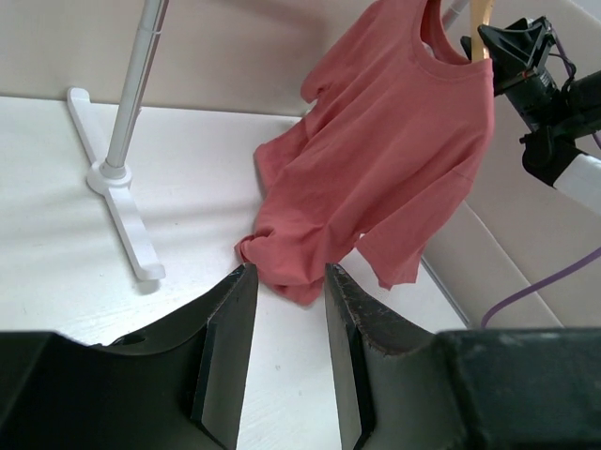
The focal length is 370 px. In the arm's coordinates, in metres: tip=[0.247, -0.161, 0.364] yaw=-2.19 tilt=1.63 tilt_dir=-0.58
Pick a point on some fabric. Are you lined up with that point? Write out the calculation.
Fabric: pixel (377, 168)
Where the gripper would land if lowered vertically: below the image
Gap right in the image ≈ 0.205 m
Gap up in the image ≈ 0.351 m
Image right, in the arm's axes = (cos(yaw), sin(yaw)) = (cos(-2.19), sin(-2.19)) = (-0.580, -0.814)
Image up, in the arm's axes = (-sin(yaw), cos(yaw)) = (0.814, -0.580)
Move = gap right × image right + gap up × image up = 0.205 × (-0.580, -0.814) + 0.351 × (0.814, -0.580) = (0.167, -0.370) m
New position = tip + move = (0.247, -0.161) + (0.167, -0.370) = (0.414, -0.531) m
Distance to move = √(0.167² + (-0.370)²) = 0.406 m
Lined up (within 0.02 m)? 0.406 ≥ 0.02, so no
